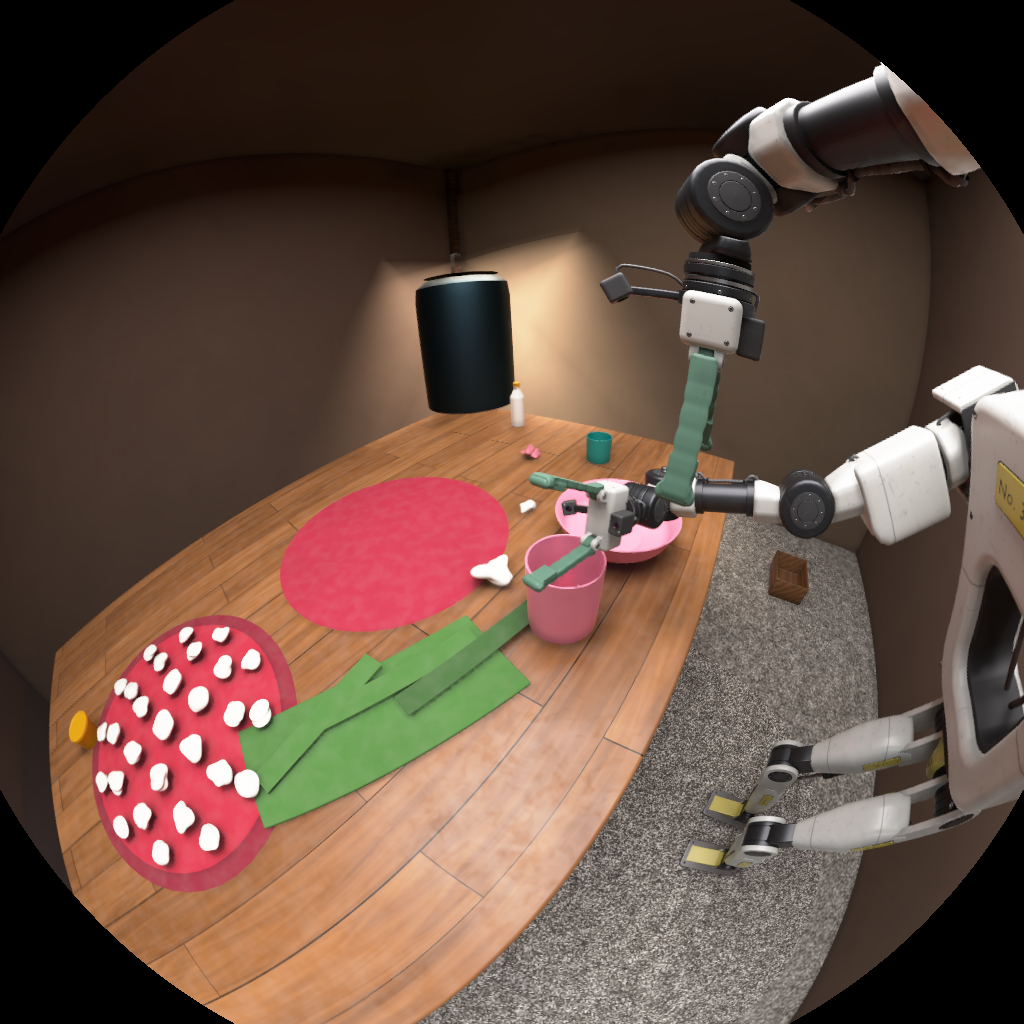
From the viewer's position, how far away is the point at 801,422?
65.57 inches

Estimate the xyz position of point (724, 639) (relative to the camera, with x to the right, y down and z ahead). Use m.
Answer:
(1.019, 0.611, 1.394)

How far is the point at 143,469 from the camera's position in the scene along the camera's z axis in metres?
1.146

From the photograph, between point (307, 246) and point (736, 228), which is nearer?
point (736, 228)

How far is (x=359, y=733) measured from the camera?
19.60 inches

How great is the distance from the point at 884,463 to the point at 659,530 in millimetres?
632

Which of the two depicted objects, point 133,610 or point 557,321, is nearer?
point 133,610

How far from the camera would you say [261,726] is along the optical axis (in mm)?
465

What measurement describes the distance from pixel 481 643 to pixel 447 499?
0.594 metres

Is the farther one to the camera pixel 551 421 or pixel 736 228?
pixel 551 421

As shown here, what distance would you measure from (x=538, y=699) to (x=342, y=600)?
1.730 feet

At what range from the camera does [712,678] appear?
4.061 feet

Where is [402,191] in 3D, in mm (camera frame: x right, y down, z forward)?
(-833, -2439, 1786)

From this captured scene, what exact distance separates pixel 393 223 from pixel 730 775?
3.695 meters

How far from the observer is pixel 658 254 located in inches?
66.58

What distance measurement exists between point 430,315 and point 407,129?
1.434 m

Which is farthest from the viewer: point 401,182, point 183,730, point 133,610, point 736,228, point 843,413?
point 401,182

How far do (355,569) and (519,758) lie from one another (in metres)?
0.642

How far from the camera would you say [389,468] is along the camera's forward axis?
1390 mm

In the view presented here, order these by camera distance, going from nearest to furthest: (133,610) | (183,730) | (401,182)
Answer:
(183,730) < (133,610) < (401,182)

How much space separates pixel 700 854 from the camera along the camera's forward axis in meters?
0.625

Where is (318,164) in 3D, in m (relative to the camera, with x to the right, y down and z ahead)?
(-1.258, -2.258, 1.210)

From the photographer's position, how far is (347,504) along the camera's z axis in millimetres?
1164
